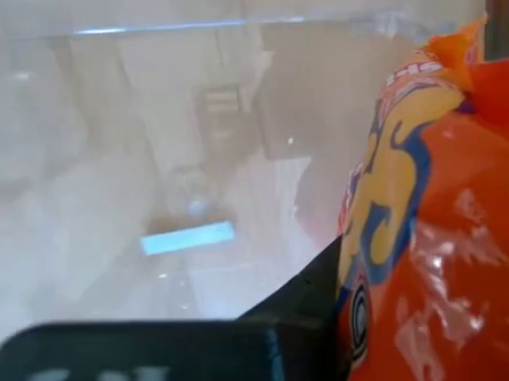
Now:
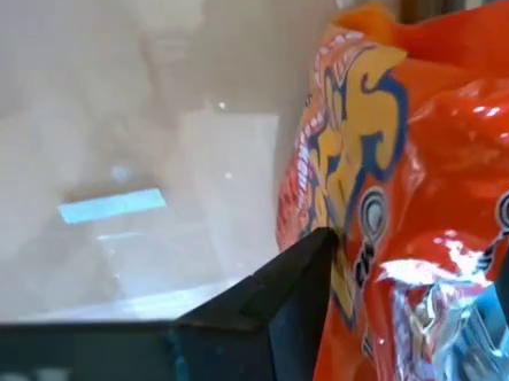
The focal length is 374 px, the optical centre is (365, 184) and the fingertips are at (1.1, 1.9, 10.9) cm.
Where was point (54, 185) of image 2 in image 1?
[138, 216]
